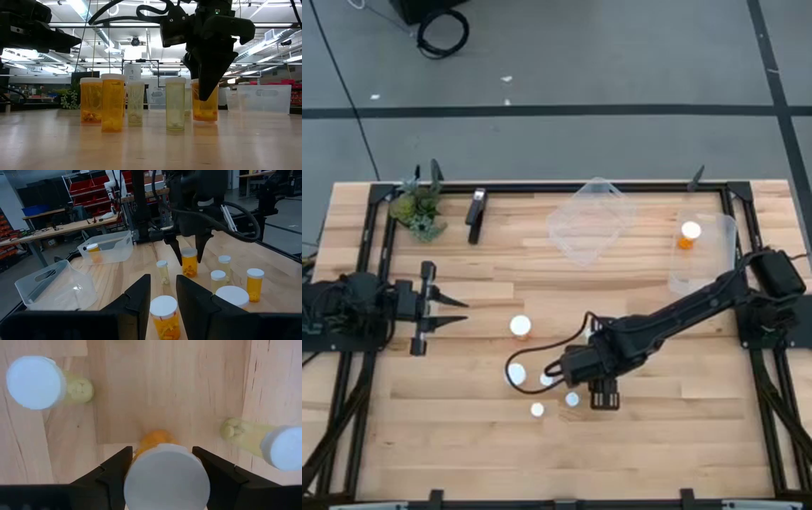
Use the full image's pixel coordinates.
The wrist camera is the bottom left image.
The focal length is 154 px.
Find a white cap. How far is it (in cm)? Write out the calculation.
Position in the image: (165, 474)
Edge pixels: (126, 476), (208, 476)
Apparent size = 208 - 126 = 82 px
True size ~ 3.8 cm
Depth = focal length * true size / apparent size = 154 * 3.8 / 82 = 7.1 cm
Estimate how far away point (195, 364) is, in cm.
13.4
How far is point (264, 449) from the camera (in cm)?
8.9
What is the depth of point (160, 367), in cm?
13.3
